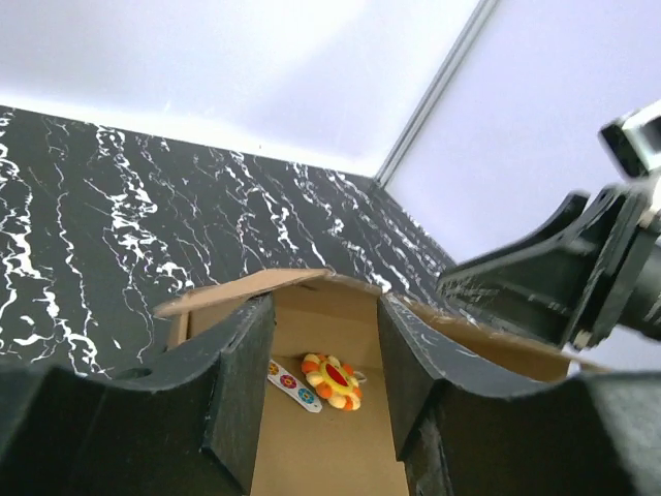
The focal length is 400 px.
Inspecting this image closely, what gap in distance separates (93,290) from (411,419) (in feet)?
1.221

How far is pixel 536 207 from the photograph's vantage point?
768 millimetres

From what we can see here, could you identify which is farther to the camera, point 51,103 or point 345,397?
point 51,103

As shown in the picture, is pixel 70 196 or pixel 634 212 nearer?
pixel 634 212

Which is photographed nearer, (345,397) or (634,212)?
(634,212)

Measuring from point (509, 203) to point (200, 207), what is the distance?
596 mm

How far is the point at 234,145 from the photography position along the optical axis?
758 mm

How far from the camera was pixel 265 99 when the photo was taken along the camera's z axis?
29.24 inches

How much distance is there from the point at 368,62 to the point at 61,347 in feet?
2.375

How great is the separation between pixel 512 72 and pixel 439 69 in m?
0.166

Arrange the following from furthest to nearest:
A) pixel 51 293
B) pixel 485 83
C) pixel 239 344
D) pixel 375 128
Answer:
pixel 375 128 > pixel 485 83 > pixel 51 293 > pixel 239 344

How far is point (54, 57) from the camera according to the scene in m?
0.540

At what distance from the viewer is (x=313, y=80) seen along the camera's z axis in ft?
2.513

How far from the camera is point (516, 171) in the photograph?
79.6 centimetres

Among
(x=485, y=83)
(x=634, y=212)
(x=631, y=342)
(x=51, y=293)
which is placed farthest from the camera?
(x=485, y=83)

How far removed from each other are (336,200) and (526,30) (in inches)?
19.86

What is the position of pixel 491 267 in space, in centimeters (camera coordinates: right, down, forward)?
(10.1, 1.0, 25.6)

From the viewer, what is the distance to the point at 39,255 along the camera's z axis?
0.372 meters

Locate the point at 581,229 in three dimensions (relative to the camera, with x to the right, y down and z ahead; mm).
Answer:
(144, -13, 230)

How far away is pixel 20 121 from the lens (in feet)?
1.698

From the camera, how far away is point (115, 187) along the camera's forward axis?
0.503m

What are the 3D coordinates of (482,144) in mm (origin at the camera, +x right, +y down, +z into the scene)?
(321, -229, 852)

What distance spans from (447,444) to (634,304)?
0.781 ft
